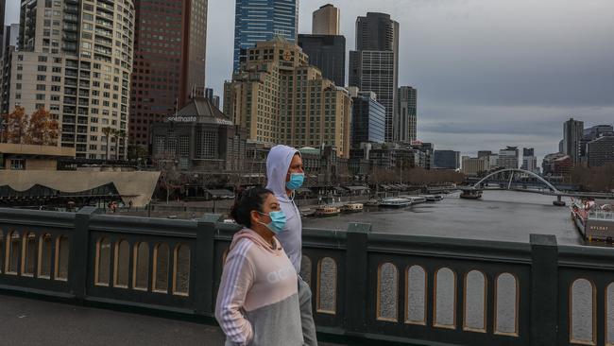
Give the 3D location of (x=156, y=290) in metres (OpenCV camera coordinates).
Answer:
(-2.06, 1.61, 6.31)

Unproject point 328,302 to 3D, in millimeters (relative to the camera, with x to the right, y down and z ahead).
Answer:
(544, 3302, 11828)

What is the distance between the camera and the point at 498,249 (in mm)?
5047

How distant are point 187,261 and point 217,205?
118 ft

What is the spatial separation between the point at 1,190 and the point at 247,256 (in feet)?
153

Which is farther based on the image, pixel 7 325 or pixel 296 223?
pixel 7 325

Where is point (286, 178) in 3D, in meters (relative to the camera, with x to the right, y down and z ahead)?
(-0.18, 0.05, 4.05)

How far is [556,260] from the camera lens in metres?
4.79

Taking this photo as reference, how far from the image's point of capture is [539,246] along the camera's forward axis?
15.9ft

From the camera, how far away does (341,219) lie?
218 feet

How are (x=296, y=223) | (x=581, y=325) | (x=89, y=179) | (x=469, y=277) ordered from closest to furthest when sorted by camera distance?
(x=296, y=223) → (x=581, y=325) → (x=469, y=277) → (x=89, y=179)

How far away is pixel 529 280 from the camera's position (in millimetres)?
4914

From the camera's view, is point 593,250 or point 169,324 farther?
point 169,324

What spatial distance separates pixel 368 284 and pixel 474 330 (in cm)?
125

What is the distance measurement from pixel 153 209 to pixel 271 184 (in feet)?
172

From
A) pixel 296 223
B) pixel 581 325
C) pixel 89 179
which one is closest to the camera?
pixel 296 223

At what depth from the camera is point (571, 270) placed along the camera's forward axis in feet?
15.6

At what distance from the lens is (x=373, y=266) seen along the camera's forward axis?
17.7ft

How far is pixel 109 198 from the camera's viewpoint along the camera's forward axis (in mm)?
53844

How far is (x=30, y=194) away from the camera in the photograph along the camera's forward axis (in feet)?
144

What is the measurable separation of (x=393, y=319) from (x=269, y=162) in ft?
8.52

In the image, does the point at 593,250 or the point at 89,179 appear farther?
the point at 89,179

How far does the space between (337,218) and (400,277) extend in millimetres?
63115
